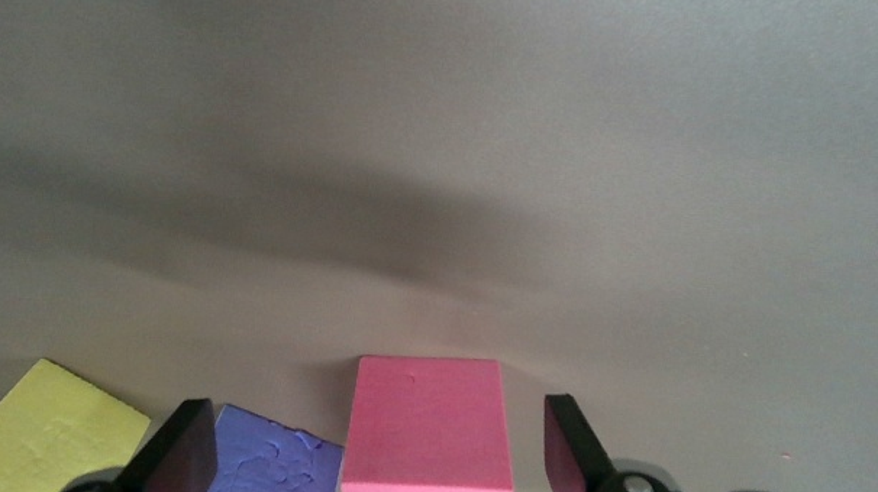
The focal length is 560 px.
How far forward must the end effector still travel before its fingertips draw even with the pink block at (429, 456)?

Close to 3.0 centimetres.

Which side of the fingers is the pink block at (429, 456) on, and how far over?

It's 1.5 centimetres right.

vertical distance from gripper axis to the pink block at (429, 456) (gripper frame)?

Looks like 3.5 centimetres down.

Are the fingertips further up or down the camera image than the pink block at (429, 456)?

In the camera image, the fingertips appear further up.

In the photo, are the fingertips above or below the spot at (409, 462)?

In the photo, the fingertips are above the spot at (409, 462).

